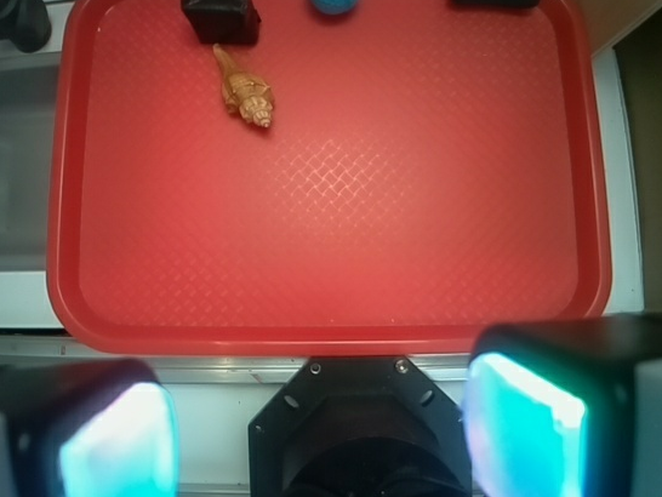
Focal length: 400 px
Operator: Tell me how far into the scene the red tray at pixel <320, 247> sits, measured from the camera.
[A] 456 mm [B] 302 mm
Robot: [B]
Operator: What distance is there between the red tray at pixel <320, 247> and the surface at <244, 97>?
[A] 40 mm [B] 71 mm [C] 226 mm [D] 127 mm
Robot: [D]
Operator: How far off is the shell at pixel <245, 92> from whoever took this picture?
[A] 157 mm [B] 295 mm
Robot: [B]
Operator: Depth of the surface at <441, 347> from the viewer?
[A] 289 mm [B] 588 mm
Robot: [A]
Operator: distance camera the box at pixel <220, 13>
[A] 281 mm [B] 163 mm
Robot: [A]
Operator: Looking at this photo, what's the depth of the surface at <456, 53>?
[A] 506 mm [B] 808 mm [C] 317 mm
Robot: [C]
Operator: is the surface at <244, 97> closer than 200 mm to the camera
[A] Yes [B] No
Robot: [B]
